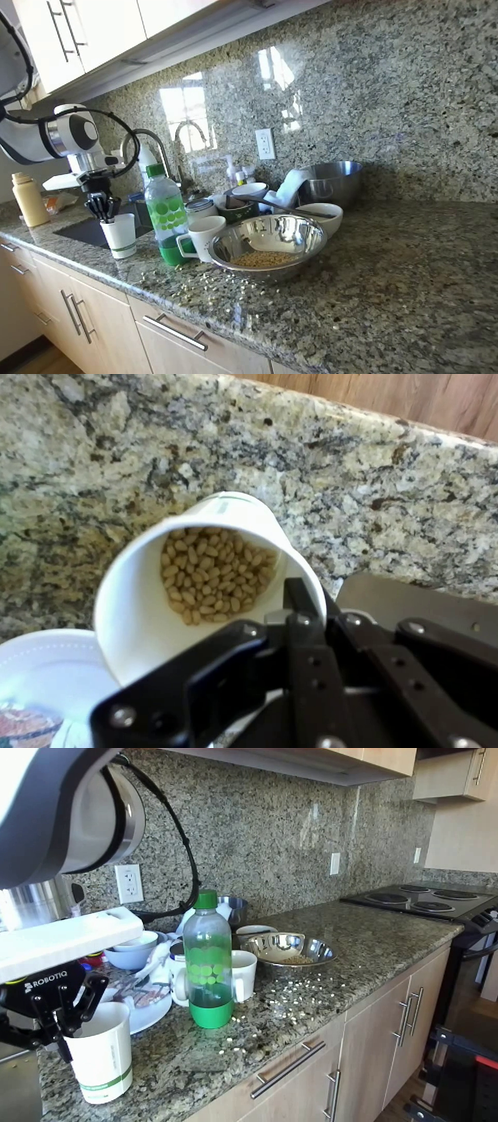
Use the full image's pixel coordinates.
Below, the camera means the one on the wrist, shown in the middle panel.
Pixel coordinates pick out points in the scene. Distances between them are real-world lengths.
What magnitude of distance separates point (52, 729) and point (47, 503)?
15.6cm

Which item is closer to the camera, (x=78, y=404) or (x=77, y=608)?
(x=78, y=404)

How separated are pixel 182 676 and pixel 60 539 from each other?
181 millimetres

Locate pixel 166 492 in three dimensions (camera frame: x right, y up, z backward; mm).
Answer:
(-51, 42, -231)

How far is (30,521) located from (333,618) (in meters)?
0.202

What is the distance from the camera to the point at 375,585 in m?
0.253

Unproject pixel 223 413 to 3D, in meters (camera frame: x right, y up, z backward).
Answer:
(-0.015, 0.085, -0.219)

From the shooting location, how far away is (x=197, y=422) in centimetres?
22.0

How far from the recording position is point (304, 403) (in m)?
0.219

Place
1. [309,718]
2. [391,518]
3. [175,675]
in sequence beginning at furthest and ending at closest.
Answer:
[391,518] → [175,675] → [309,718]

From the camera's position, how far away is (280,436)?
0.223 meters

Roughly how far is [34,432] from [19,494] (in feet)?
0.128

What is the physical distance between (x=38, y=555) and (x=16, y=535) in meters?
0.018

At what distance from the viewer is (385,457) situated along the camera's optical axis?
229 millimetres

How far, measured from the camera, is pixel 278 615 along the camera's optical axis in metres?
0.145

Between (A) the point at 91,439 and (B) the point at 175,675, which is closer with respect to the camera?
(B) the point at 175,675

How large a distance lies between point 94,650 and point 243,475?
15.5 centimetres

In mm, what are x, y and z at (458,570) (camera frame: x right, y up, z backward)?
(135, -6, -252)

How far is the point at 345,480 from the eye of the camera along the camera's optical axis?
23.2 cm

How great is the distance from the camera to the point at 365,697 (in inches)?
3.73

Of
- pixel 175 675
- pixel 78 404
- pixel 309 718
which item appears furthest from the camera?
pixel 78 404

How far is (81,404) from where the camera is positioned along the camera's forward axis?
215mm

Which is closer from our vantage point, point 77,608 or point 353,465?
point 353,465
